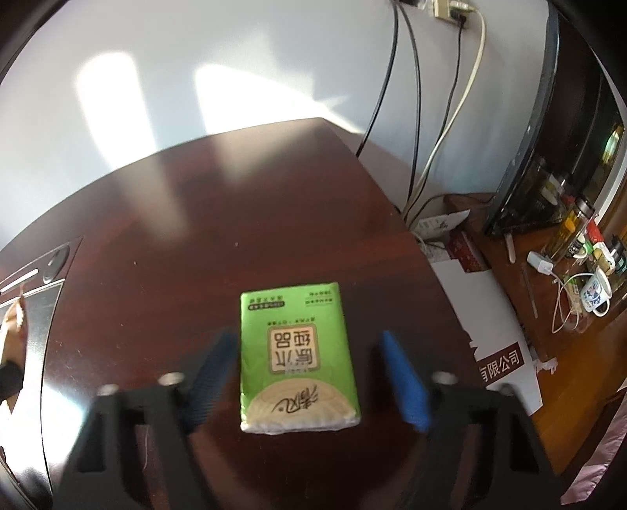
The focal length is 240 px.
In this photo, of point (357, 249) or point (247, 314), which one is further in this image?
point (357, 249)

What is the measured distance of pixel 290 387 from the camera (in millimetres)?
88

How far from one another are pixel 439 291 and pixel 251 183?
0.642ft

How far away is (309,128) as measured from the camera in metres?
0.314

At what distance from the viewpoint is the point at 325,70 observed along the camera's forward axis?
0.282 m

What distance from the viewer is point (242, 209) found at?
201 mm

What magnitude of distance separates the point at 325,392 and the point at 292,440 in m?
0.039

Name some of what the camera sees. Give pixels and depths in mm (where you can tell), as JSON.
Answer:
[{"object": "mug", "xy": [596, 294]}, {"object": "white cardboard box", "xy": [490, 326], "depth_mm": 379}, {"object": "green tissue pack", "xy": [298, 357], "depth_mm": 96}]

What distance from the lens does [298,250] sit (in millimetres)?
168

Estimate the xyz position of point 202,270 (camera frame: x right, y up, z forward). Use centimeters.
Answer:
(-7.5, -0.2, 16.2)

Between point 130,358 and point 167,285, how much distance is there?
61 millimetres

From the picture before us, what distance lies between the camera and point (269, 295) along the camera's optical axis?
11.6 centimetres

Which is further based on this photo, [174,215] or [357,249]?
[174,215]

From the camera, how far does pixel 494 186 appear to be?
53.9cm

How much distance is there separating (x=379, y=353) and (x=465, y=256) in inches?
20.58

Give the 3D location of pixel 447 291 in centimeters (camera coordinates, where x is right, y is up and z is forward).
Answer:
(29.5, -4.9, 43.8)

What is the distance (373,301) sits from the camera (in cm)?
14.2

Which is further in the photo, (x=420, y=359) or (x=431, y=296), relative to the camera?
(x=431, y=296)
